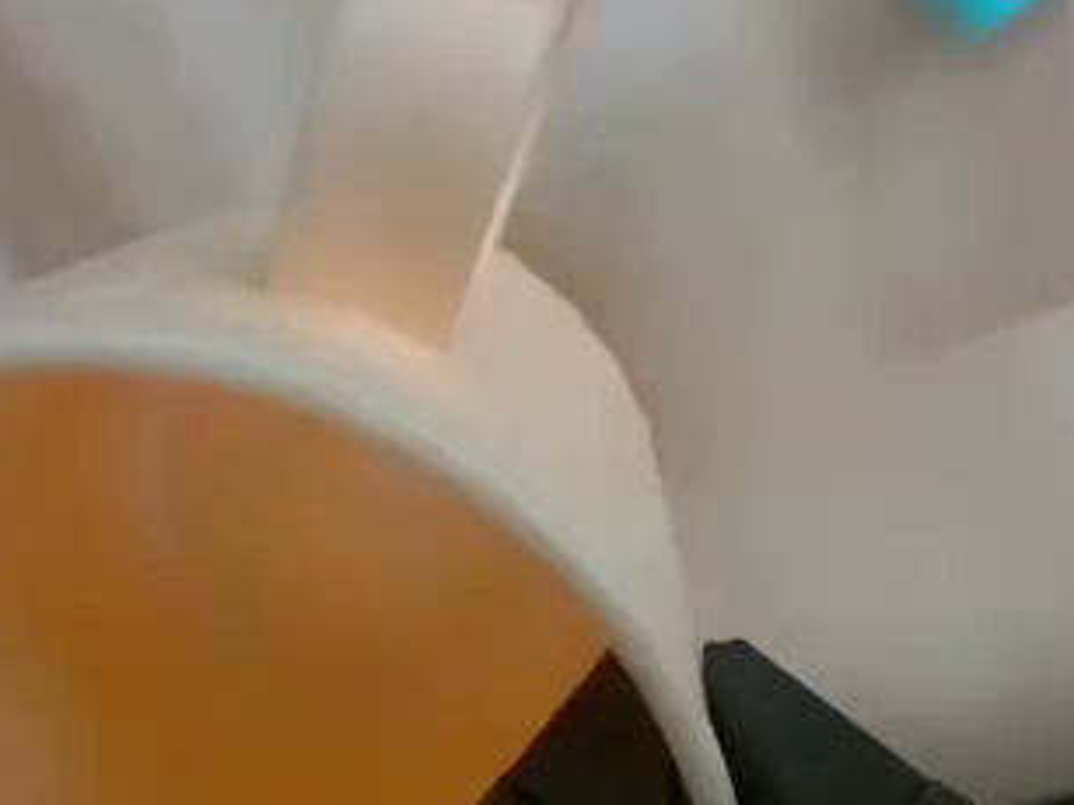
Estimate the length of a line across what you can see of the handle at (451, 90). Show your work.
Actual size ≈ 1.3 cm
Edge pixels: (332, 50), (537, 119)
Size in the image = sqrt((537 - 332)^2 + (119 - 50)^2) = 216 px
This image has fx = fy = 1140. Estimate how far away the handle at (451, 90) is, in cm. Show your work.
Depth = focal length * actual size / size in the image = 1140 * 1.3 / 216 = 6.9 cm
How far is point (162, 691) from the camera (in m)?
0.129
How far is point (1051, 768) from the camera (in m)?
0.200
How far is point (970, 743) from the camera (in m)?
0.201
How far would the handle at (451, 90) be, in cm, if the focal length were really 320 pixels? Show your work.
Depth = focal length * actual size / size in the image = 320 * 1.3 / 216 = 1.9 cm
